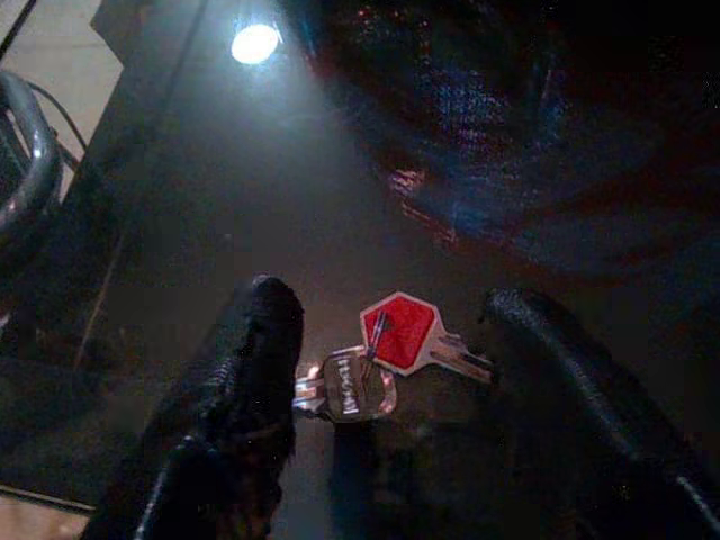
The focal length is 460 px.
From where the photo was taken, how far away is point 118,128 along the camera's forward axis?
0.206 m

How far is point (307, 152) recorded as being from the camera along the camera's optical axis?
0.177m

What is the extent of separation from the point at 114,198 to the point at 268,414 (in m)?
0.155

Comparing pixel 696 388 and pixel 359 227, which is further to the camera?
pixel 359 227

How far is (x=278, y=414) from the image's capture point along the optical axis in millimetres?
71

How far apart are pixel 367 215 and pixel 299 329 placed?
2.96 inches

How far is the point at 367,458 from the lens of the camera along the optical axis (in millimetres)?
125

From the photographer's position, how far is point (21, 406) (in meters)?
0.153

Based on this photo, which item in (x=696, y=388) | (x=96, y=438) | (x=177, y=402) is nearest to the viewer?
(x=177, y=402)

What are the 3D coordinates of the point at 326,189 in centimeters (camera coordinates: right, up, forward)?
(-1.1, 2.8, 16.7)

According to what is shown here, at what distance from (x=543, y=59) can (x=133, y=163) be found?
173 mm

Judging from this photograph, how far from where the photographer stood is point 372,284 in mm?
146

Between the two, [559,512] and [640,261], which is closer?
[559,512]

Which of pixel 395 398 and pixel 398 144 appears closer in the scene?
pixel 395 398

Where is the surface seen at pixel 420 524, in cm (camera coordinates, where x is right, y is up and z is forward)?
(1.7, -6.8, 11.7)

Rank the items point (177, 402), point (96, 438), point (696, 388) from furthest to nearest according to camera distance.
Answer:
1. point (96, 438)
2. point (696, 388)
3. point (177, 402)

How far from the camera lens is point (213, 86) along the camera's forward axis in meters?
0.204

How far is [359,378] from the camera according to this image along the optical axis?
0.131m

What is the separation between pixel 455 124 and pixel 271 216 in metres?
0.077

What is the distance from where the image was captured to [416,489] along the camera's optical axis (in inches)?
4.71

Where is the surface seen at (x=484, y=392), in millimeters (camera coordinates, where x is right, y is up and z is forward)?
(35, -35, 124)

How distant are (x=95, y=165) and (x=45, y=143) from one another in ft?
0.097

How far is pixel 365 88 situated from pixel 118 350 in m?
0.136
